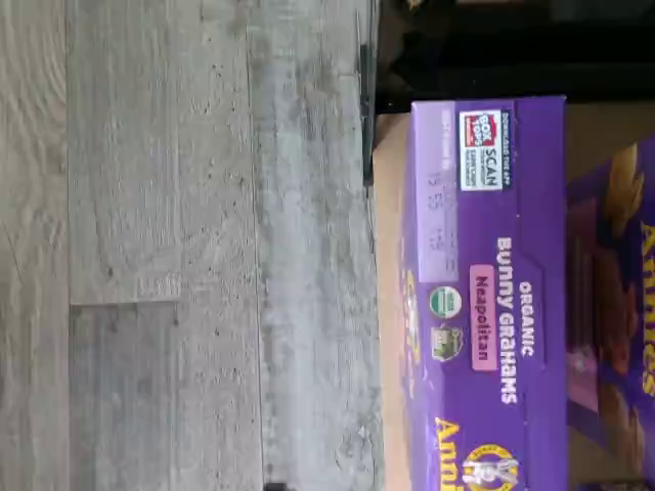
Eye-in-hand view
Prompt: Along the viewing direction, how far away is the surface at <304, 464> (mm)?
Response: The picture puts the surface at <304, 464> at a depth of 452 millimetres.

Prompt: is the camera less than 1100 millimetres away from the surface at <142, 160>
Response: yes

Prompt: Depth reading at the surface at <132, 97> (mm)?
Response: The distance from the camera to the surface at <132, 97> comes out to 469 millimetres.

